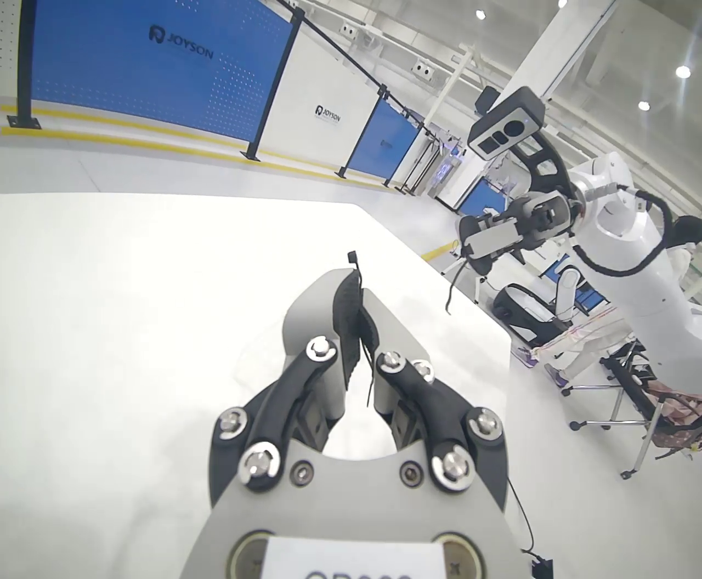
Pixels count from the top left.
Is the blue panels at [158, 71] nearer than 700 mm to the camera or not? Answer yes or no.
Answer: no
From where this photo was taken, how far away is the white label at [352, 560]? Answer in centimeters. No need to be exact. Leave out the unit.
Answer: 4
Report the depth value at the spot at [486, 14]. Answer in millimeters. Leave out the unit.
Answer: 3454
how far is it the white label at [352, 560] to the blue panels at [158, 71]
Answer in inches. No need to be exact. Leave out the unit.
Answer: 92
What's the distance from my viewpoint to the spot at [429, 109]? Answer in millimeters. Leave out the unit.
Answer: 4386
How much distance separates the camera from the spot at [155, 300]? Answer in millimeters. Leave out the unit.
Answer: 257
